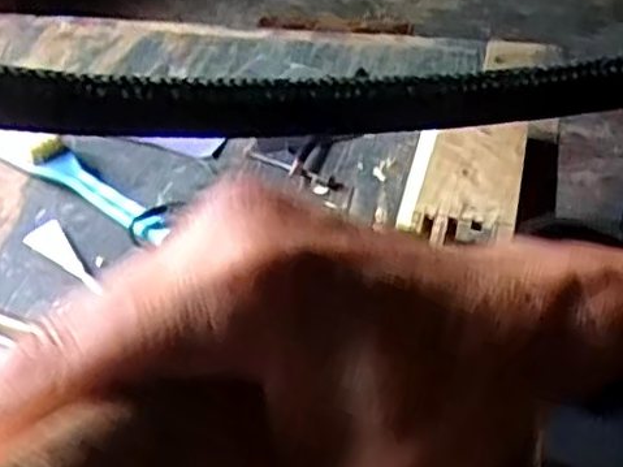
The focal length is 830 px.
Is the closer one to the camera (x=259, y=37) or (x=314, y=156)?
(x=314, y=156)

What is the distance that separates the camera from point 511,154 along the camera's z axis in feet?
1.999

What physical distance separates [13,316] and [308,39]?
0.394m

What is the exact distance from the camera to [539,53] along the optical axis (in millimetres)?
763

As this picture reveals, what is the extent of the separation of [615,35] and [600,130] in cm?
35.0

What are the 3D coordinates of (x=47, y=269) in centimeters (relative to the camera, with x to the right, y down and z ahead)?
(-19.1, 2.6, 61.0)

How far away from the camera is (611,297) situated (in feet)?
0.724

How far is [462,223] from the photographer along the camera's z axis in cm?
56.2

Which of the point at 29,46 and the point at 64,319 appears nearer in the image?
the point at 64,319

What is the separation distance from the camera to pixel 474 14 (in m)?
1.744

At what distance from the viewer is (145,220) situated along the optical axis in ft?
2.036

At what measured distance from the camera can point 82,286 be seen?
0.591 meters

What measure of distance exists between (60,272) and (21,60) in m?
0.310

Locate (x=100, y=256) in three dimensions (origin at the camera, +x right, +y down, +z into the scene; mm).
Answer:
(-153, 17, 611)

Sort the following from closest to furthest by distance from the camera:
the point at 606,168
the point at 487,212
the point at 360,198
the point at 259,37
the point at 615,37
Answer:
the point at 487,212, the point at 360,198, the point at 259,37, the point at 606,168, the point at 615,37

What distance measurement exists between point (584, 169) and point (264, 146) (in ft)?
2.811

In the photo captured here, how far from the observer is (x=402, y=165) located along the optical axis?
0.652 meters

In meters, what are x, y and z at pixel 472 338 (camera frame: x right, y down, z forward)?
(0.038, 0.025, 0.196)

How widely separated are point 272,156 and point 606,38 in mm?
1200

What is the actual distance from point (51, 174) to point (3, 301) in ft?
0.400

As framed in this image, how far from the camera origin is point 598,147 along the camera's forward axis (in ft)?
4.668

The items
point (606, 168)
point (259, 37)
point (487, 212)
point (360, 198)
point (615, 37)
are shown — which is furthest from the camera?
point (615, 37)
